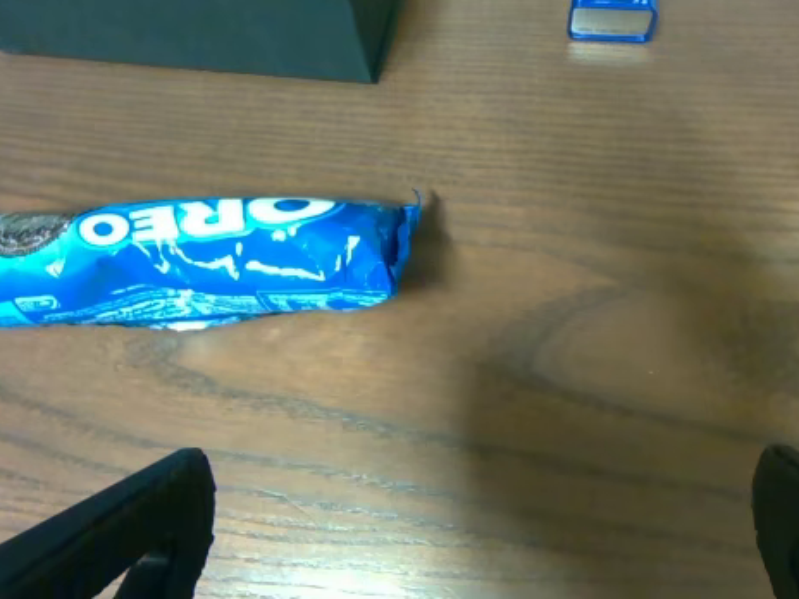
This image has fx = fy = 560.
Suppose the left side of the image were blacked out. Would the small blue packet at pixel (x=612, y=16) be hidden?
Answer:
no
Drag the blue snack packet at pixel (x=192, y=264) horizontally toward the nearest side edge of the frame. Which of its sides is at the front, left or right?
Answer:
left
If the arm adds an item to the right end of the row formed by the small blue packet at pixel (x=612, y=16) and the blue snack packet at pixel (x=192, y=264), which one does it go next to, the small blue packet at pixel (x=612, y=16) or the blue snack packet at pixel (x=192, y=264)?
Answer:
the small blue packet
